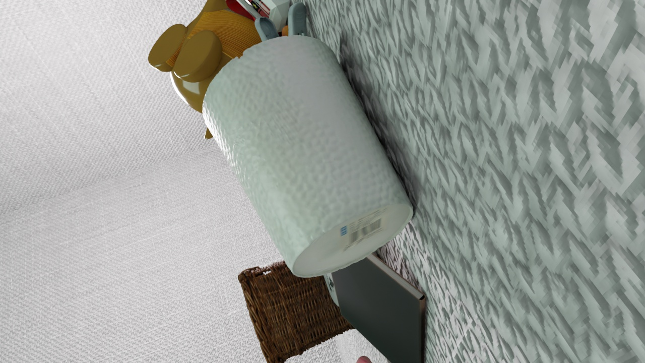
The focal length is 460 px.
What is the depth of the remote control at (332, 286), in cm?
61.5
